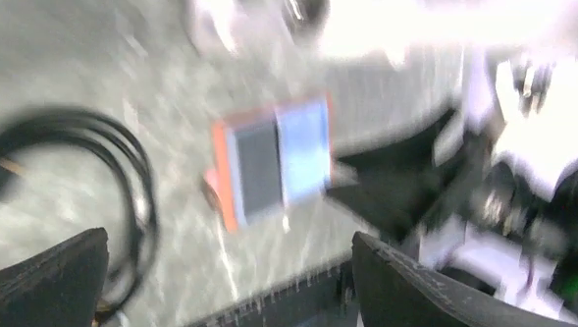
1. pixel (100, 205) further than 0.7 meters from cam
No
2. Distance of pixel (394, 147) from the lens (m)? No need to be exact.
Along the camera's viewing axis, pixel (394, 147) is 0.41 meters out.
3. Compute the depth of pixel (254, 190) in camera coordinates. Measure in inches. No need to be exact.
The distance from the camera to pixel (254, 190) is 16 inches.
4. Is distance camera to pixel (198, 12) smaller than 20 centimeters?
No
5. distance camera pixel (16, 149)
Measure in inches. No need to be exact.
The z-distance from the camera to pixel (16, 149) is 10 inches.
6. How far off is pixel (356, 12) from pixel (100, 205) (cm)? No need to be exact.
Pixel (100, 205) and pixel (356, 12) sit about 35 centimeters from each other.
